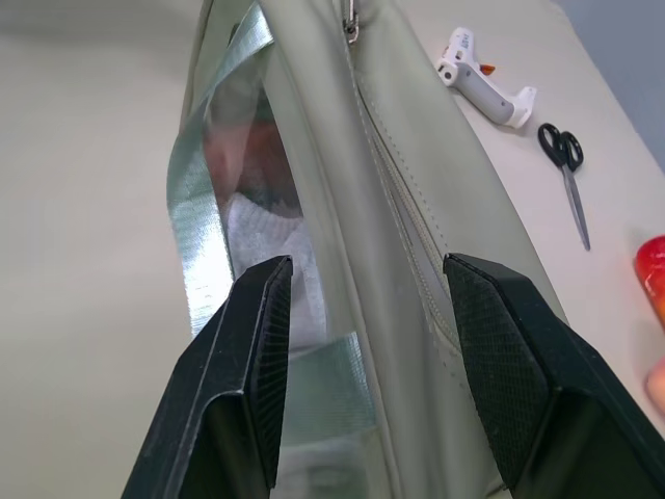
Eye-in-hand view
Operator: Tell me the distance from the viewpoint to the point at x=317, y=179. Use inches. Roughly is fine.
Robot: Looks like 4 in.
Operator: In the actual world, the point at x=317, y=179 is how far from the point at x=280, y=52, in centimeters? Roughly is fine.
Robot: The distance is about 4 cm.
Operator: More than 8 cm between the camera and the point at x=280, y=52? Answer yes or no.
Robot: yes
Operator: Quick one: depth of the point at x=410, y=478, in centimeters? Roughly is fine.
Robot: I'd estimate 8 cm.
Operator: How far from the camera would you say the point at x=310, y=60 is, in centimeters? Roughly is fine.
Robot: I'd estimate 12 cm.
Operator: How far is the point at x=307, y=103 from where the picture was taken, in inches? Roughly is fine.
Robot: That's 4 in.
